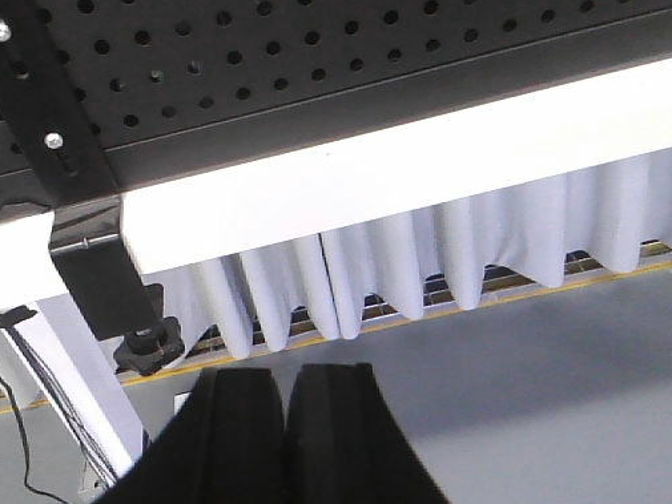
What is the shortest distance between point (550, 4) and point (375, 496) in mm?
258

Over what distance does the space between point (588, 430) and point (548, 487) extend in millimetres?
132

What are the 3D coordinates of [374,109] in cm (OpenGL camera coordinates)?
(1.7, 6.4, -29.8)

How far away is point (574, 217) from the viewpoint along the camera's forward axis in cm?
131.1

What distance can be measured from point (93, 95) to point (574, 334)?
118.7 cm

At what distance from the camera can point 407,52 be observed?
0.283 meters

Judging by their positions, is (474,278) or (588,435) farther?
(474,278)

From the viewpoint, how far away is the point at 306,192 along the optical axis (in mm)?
286

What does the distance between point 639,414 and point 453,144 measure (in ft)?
3.342

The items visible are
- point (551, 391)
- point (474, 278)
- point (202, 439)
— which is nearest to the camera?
point (202, 439)

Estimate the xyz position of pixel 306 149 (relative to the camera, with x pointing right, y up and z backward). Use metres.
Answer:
(-0.014, 0.048, -0.303)

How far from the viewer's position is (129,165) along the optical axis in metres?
0.290

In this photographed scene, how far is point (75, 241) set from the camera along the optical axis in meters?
0.275

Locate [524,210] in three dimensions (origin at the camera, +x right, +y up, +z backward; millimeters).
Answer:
(354, 78, -1269)

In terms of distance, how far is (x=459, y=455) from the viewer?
1.133 metres

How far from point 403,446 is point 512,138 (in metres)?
0.224

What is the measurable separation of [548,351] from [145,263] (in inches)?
43.67

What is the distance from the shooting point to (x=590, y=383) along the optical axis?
3.963ft

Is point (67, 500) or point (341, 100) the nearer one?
point (341, 100)

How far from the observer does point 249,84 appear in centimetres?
27.7

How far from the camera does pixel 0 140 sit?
269 mm

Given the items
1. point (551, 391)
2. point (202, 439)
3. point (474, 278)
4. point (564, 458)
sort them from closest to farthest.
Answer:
point (202, 439), point (564, 458), point (551, 391), point (474, 278)
